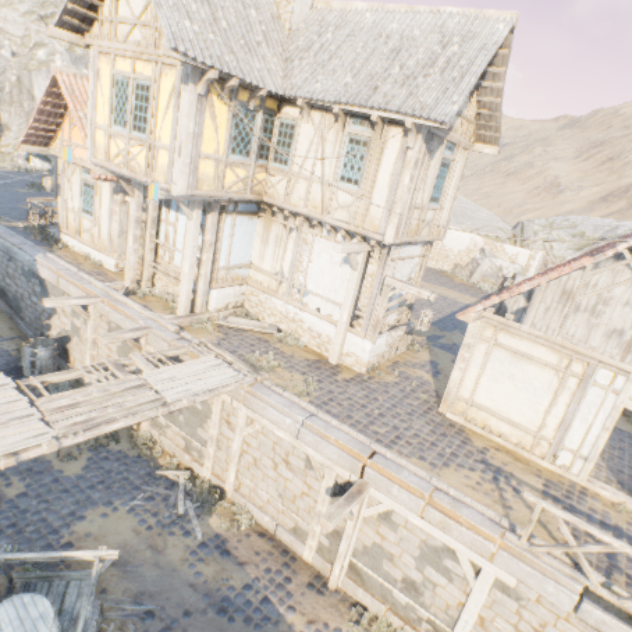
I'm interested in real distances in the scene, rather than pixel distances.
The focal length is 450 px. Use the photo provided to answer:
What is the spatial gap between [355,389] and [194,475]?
202 inches

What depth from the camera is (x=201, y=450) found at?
12.6 metres

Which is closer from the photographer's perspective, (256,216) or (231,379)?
(231,379)

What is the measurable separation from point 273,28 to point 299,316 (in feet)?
28.0

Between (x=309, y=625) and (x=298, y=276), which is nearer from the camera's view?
(x=309, y=625)

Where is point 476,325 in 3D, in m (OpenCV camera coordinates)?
(4.10, 0.22, 11.04)

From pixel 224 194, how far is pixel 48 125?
357 inches

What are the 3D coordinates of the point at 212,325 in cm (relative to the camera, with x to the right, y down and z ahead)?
(-322, 28, 1430)

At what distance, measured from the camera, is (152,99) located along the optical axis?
11.3 metres

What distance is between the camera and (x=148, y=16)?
35.7ft

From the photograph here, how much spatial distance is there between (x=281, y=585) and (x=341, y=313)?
6929mm

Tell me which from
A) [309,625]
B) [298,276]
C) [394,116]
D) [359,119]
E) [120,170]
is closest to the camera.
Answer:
[309,625]

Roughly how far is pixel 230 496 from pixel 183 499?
120cm

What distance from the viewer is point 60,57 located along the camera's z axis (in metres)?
41.9

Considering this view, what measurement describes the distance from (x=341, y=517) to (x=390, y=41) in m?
11.8

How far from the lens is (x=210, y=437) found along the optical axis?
39.6 ft

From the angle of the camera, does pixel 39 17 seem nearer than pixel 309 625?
No

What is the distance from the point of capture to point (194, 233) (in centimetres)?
1300

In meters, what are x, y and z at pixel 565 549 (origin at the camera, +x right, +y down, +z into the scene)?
(4.28, 3.98, 7.34)

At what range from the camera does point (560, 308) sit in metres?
9.75

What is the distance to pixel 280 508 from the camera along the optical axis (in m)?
11.2

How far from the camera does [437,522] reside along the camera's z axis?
8.47 m

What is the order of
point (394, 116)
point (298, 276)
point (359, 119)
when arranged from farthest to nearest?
point (298, 276) → point (359, 119) → point (394, 116)
